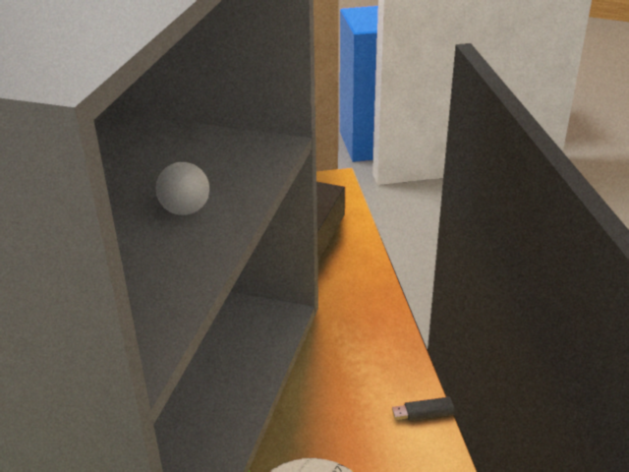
<question>How much further away from here is the USB stick at column 424, row 409 than the ball at column 182, row 188? [cm]</question>
<answer>Just about 12.7 cm.</answer>
<question>The spot at pixel column 187, row 462 — depth? [cm]</question>
<answer>66.9 cm.</answer>
<question>please estimate depth for the spot at pixel column 157, row 296
[cm]</question>
<answer>53.8 cm.</answer>
<question>If I'm looking through this camera, how far away is the spot at pixel column 112, row 269? [cm]</question>
<answer>That's 38.6 cm.</answer>
<question>Estimate how far from the lens the spot at pixel column 415, row 88 is. [cm]</question>
<answer>About 200.2 cm.</answer>
<question>Find the distance between the spot at pixel column 621, row 128 and the camera. [cm]</question>
<answer>About 238.8 cm from the camera.</answer>
<question>How far back from the lens is the spot at pixel column 209, row 43? [cm]</question>
<answer>Approximately 68.5 cm.</answer>
